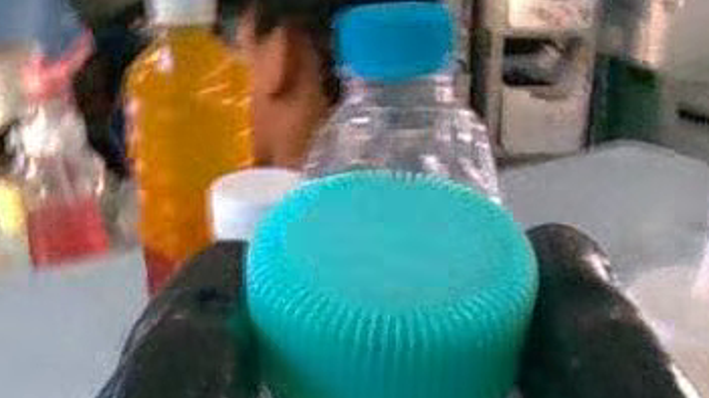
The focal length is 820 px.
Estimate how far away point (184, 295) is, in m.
0.083
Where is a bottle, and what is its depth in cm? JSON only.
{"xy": [186, 83], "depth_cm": 41.3}
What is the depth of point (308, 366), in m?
0.080
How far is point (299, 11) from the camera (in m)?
0.806
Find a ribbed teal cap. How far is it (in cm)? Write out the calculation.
Position in the image: (392, 283)
Opposite edges: (251, 314), (528, 314)
Apparent size = 528 - 251 = 277 px
Actual size: about 2.7 cm
Depth = focal length * actual size / apparent size = 820 * 2.7 / 277 = 8.0 cm
